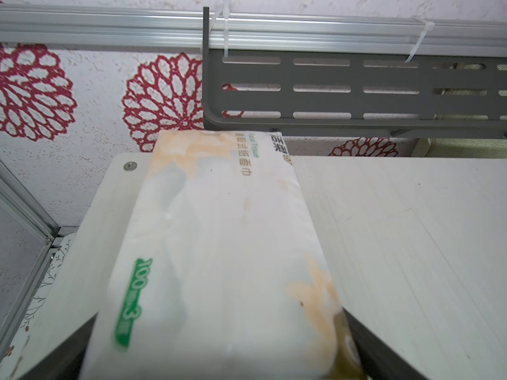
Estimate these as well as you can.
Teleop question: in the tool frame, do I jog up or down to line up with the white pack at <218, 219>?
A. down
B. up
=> B
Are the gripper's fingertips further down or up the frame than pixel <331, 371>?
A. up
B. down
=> A
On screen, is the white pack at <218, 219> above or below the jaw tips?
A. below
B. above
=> B
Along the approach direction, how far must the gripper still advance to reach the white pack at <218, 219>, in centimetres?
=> 1.6 cm
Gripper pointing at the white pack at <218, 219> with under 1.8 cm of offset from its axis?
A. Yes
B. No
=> B
